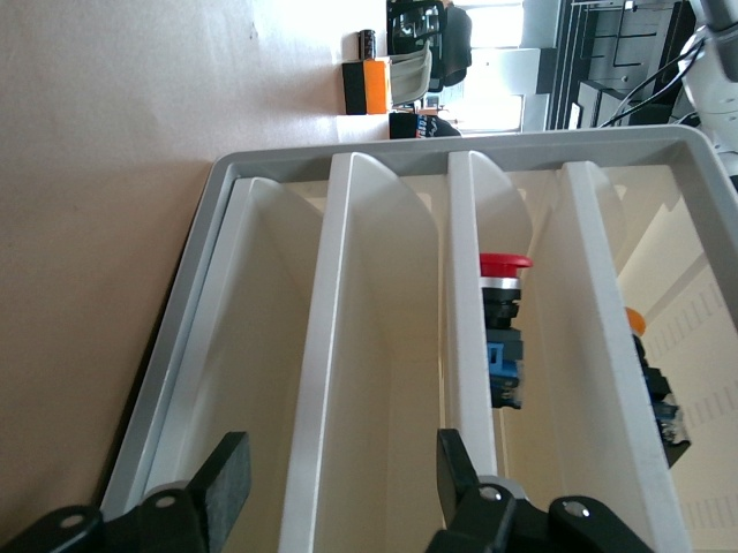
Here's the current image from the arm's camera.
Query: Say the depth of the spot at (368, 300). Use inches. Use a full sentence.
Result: From where the picture was taken, the spot at (368, 300) is about 12.4 inches away.
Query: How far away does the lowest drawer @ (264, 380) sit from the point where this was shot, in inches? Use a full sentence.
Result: From where the picture was taken, the lowest drawer @ (264, 380) is about 11.3 inches away.
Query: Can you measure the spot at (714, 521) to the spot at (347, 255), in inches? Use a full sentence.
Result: The 3D distance between the spot at (714, 521) and the spot at (347, 255) comes to 8.6 inches.
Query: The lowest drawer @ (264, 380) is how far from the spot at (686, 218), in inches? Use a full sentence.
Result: The 3D distance between the spot at (686, 218) and the lowest drawer @ (264, 380) comes to 10.6 inches.
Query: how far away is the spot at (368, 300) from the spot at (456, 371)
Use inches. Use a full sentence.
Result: Measured point to point, the spot at (456, 371) and the spot at (368, 300) are 5.3 inches apart.
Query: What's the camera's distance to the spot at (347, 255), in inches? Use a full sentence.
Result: From where the picture was taken, the spot at (347, 255) is about 9.5 inches away.
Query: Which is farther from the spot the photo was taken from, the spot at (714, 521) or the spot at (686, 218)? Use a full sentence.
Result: From the camera's viewpoint, the farther of the spot at (714, 521) and the spot at (686, 218) is the spot at (686, 218).
